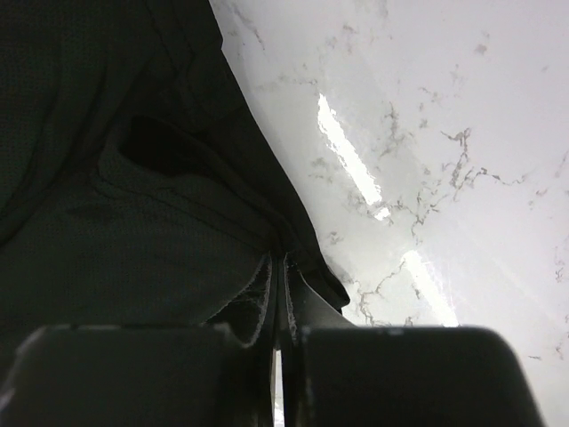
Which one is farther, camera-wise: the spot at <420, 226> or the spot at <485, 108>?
The spot at <420, 226> is the more distant one.
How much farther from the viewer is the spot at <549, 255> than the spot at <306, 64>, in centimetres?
The gap is 4.4 cm.
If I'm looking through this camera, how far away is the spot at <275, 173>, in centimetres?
Estimated at 13.3 cm.
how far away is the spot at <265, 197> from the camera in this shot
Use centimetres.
That's 13.5 cm.
